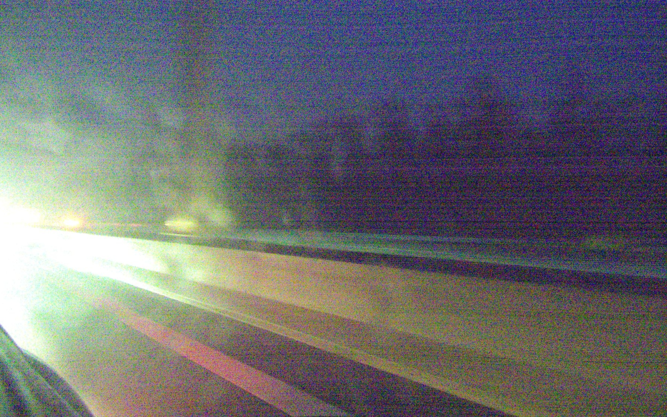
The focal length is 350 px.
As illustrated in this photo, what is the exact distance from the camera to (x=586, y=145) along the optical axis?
5946cm

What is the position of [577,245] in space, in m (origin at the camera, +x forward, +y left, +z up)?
(17.52, -12.59, -1.88)

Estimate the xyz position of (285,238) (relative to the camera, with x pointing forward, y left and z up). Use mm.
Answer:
(6242, 773, -554)

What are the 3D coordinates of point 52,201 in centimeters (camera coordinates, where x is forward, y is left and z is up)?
(392, 311, 7)

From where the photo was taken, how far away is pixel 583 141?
59786 mm

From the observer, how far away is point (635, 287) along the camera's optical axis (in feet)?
7.77

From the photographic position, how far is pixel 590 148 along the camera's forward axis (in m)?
59.2

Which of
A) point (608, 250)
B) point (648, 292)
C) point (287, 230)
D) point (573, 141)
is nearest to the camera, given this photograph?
point (648, 292)

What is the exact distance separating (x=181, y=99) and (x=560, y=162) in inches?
2208

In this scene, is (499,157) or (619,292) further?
(499,157)

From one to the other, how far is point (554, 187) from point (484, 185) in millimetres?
8837

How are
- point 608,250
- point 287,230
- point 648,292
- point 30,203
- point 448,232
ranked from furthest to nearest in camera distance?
point 448,232
point 608,250
point 287,230
point 30,203
point 648,292

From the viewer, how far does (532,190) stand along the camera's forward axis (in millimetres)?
65066

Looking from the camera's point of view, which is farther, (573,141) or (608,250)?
(573,141)

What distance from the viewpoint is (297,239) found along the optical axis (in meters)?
6.83

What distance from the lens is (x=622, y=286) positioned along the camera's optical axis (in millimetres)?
2644

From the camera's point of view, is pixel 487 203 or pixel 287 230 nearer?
pixel 287 230

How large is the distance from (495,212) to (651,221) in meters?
27.7

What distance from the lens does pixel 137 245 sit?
7.60 metres

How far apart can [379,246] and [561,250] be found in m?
16.9

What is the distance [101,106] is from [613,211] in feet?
174

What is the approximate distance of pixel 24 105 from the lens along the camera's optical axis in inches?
41.6

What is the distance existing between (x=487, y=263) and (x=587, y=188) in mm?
69094
